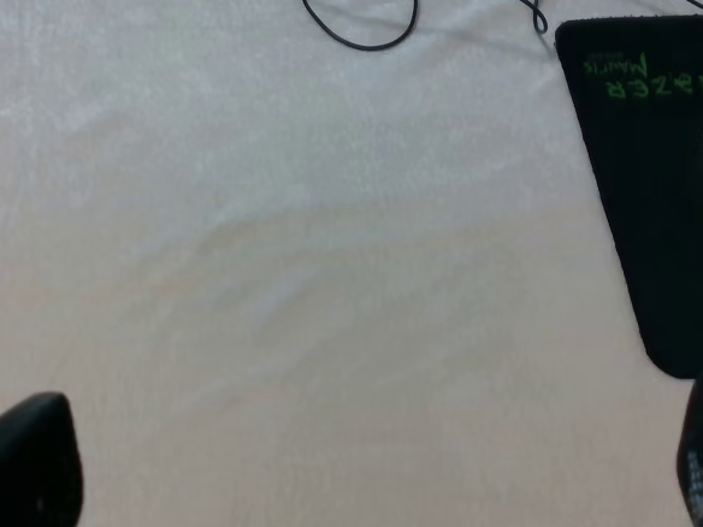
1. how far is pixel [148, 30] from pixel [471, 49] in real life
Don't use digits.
twenty centimetres
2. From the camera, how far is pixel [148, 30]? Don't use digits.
forty-six centimetres
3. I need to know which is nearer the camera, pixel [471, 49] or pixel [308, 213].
pixel [308, 213]
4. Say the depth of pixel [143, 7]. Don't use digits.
forty-seven centimetres
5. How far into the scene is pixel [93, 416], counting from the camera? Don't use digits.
thirty-four centimetres
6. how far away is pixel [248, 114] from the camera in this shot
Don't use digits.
forty-three centimetres
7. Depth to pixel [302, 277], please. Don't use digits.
thirty-eight centimetres
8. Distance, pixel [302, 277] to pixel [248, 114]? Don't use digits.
eleven centimetres
